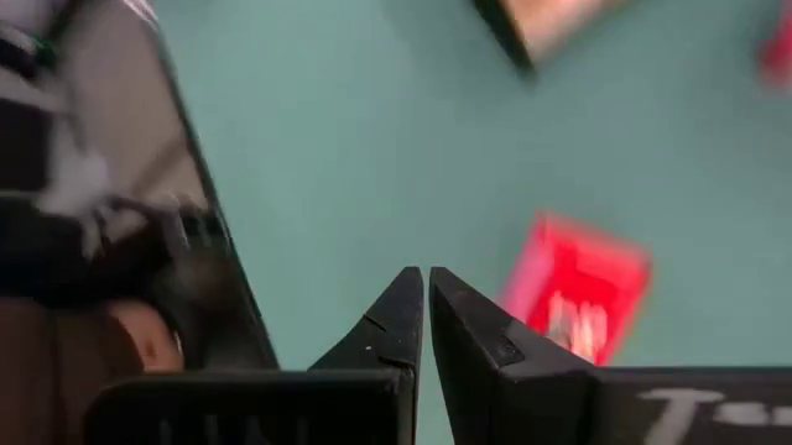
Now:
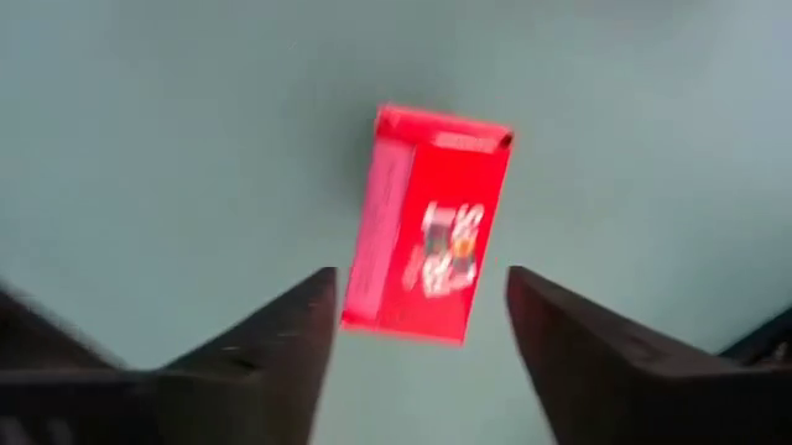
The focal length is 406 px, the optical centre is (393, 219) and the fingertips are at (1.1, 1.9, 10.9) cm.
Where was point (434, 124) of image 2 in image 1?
[580, 254]
